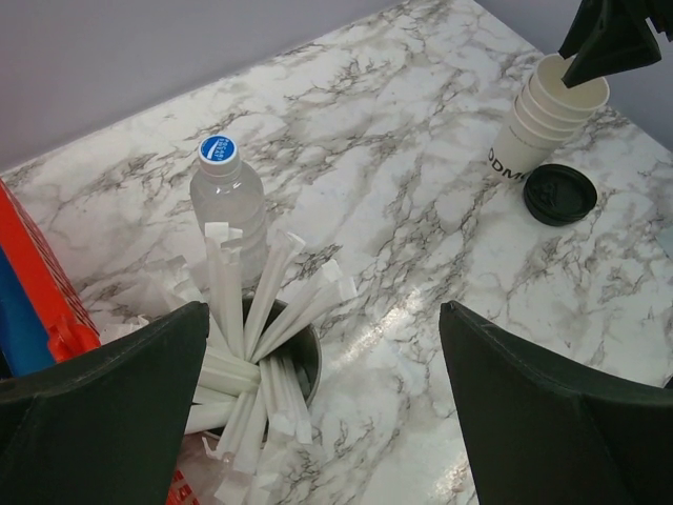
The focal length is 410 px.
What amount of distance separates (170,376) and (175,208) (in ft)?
1.452

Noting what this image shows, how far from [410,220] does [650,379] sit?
1.140ft

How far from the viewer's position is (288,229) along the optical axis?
52.3cm

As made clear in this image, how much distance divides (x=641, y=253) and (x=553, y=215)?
5.80 inches

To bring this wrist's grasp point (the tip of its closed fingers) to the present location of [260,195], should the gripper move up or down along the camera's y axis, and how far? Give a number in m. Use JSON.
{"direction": "up", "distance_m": 0.075}

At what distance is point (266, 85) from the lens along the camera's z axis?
0.629 metres

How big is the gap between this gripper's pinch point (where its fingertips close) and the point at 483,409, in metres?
0.065

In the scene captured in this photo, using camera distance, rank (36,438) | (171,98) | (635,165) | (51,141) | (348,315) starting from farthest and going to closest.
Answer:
(635,165), (171,98), (51,141), (348,315), (36,438)

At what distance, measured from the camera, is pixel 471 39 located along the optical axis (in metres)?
0.738

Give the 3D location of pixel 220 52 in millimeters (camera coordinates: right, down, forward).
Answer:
(-173, -298, 594)

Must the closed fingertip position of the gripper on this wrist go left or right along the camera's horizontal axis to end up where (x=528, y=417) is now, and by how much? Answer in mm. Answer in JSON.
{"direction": "right", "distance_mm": 43}

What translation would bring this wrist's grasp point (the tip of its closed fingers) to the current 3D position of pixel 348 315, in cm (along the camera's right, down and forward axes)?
(1.7, 4.9, 33.4)

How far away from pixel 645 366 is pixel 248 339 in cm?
48.1

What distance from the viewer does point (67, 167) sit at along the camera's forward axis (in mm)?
526

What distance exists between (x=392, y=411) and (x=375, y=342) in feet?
0.252

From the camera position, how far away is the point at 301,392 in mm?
297

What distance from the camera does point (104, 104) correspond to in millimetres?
538

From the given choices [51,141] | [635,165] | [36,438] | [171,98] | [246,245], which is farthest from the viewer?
[635,165]

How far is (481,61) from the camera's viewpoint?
0.714 m

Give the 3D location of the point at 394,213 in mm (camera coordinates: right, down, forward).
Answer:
(75, -60, 554)

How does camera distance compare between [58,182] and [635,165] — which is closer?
[58,182]

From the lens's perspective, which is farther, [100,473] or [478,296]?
[478,296]

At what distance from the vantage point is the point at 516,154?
1.805ft

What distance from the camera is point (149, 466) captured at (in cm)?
10.3

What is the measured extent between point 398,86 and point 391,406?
48.9cm

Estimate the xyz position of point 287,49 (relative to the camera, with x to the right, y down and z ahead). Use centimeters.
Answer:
(-8.5, -34.0, 67.1)

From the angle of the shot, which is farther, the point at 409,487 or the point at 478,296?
the point at 478,296
